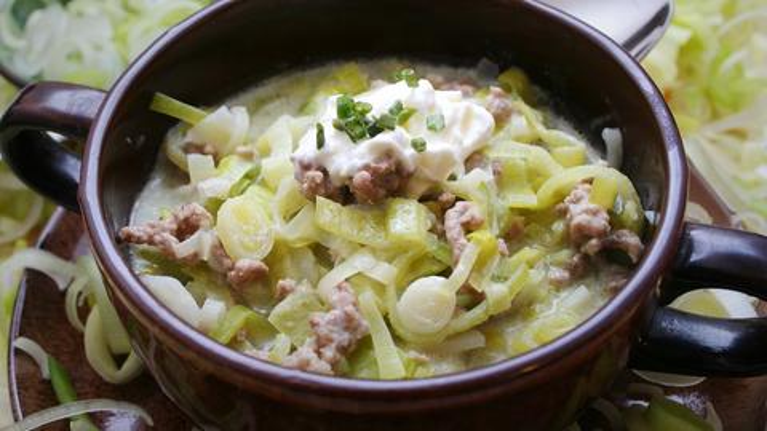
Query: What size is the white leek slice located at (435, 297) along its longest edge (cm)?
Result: 2.1 centimetres
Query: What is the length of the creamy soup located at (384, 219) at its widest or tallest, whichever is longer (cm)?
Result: 10.7 centimetres
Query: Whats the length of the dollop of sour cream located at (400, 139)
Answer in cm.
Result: 4.3 centimetres
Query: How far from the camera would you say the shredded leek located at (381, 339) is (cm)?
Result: 29.9 centimetres
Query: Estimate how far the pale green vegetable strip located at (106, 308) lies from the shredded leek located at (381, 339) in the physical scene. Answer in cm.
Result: 7.7 centimetres
